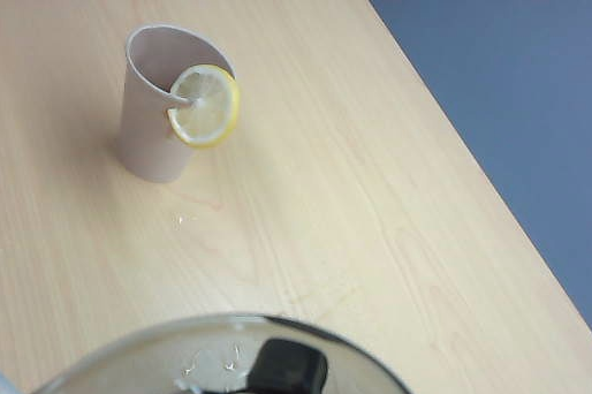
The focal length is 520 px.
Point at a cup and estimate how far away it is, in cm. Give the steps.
Location: (159, 51)
Edge pixels: (124, 163), (192, 32)
Size in the image = √((192 - 124)² + (163 - 32)²) = 148 px
Actual size ≈ 10.8 cm
Distance = focal length · actual size / size in the image = 520 · 10.8 / 148 = 37.9 cm
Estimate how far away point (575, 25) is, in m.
0.543
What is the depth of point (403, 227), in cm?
52.3
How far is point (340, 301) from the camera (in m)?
0.434
